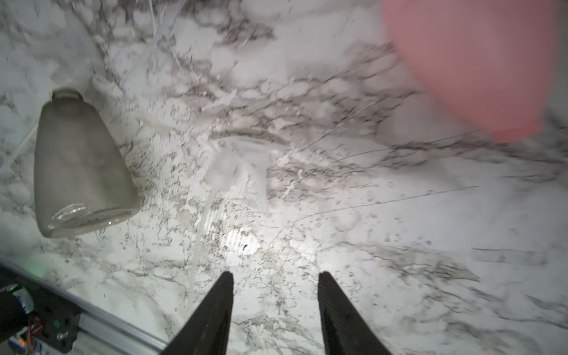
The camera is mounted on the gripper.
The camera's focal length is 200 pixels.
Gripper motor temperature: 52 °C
Please give distance of the translucent white spray nozzle at (237, 163) from point (348, 318). Report lengths in centimetres.
About 19.1 cm.
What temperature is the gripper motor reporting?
The gripper motor is reporting 52 °C.
Is point (287, 218) nearer the camera than point (135, 217), or is it the reverse?
Point (287, 218).
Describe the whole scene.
A grey bottle lies on the left of a marble-patterned surface, with a translucent spray nozzle near the middle. Part of a pink object is visible at the upper right. Two dark gripper fingers reach in from the bottom edge.
Has point (348, 318) got more than 4 cm of space between it and the camera? Write 1 for yes and 0 for no.
1
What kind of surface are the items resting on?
A white and grey marble-patterned surface
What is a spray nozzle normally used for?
It is used to release liquid from a bottle as a spray or mist.
